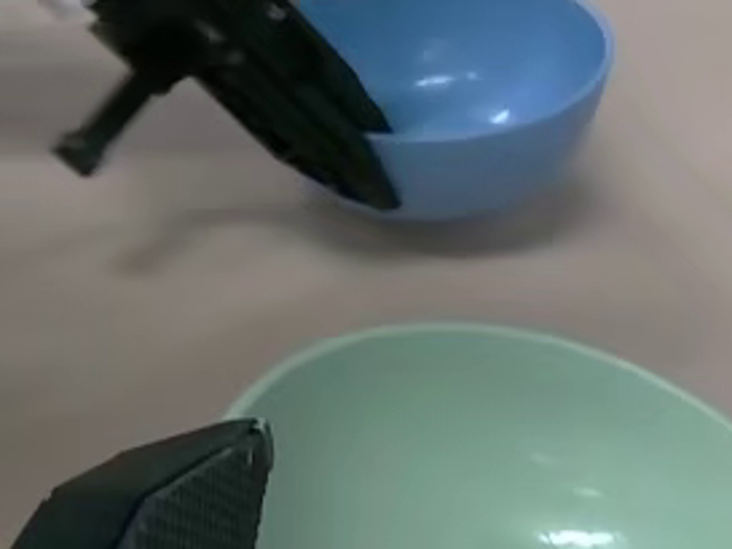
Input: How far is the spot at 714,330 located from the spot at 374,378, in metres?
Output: around 0.160 metres
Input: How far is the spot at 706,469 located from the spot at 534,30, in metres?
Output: around 0.232 metres
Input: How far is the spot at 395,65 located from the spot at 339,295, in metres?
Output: around 0.116 metres
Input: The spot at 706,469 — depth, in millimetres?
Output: around 257 millimetres
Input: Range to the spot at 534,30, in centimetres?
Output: around 43.4 centimetres
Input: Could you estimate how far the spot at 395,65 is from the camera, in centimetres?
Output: around 42.6 centimetres
